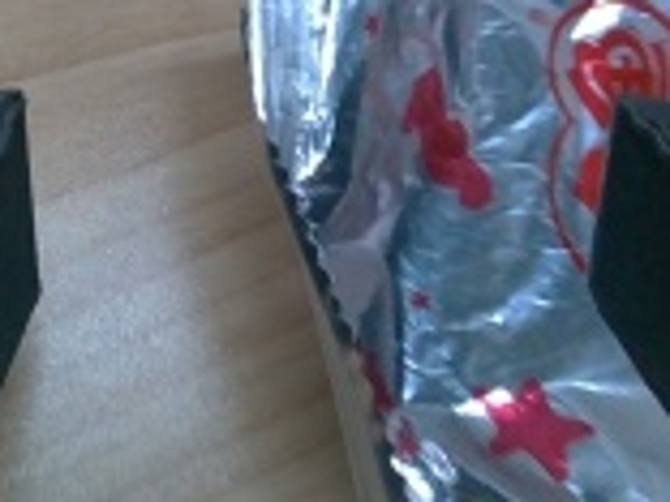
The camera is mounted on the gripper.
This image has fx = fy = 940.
In camera coordinates, the spot at pixel (x=650, y=332) has a depth of 98mm.
Between the wrapper at pixel (x=500, y=268) and the spot at pixel (x=53, y=431), the nearer to the camera turns out to be the spot at pixel (x=53, y=431).
The z-distance from the camera to the spot at pixel (x=40, y=57) is 128mm.
Of the spot at pixel (x=2, y=251) and the spot at pixel (x=135, y=19), the camera is farther from the spot at pixel (x=135, y=19).
From where the picture was taken, the spot at pixel (x=581, y=341) is about 131mm away.
